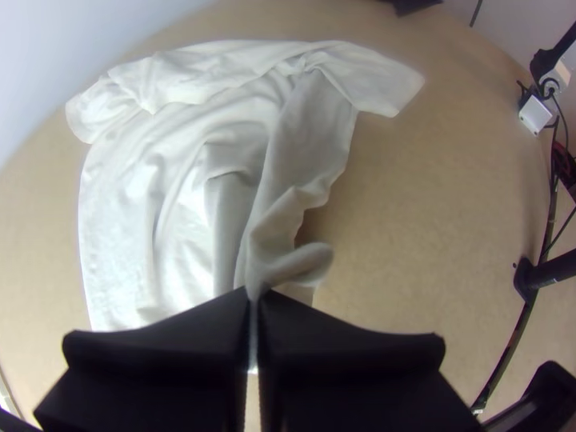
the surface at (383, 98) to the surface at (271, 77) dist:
6.1 inches.
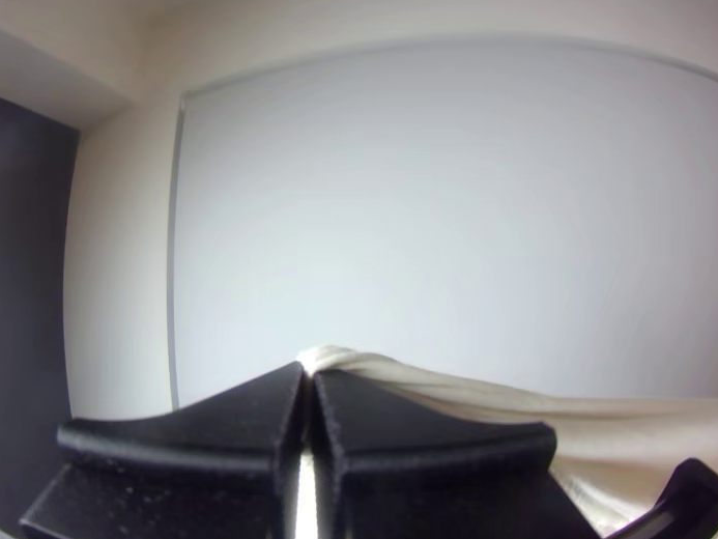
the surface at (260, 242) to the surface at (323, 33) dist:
22.5 inches.
